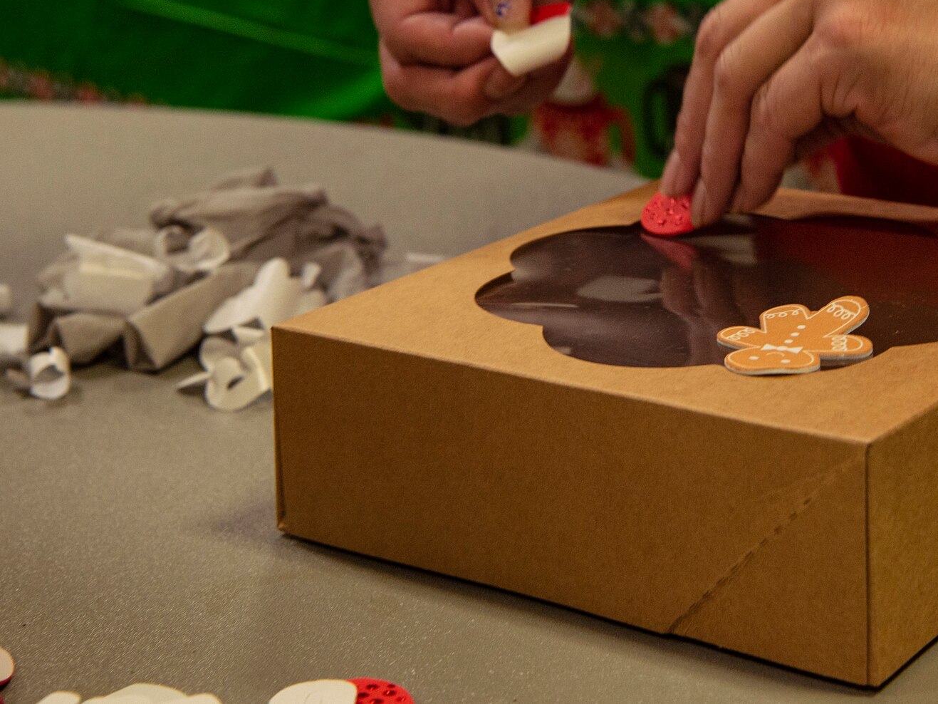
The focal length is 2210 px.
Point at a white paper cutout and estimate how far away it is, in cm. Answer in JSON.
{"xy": [266, 300], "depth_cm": 79.4}
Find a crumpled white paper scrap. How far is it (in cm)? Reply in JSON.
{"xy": [107, 278], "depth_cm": 79.5}
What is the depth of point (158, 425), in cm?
72.7
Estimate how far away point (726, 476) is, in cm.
57.5
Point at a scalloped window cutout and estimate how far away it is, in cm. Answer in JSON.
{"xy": [741, 284], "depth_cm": 68.4}
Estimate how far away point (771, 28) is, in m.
0.703
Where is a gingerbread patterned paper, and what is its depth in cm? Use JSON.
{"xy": [799, 338], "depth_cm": 61.8}
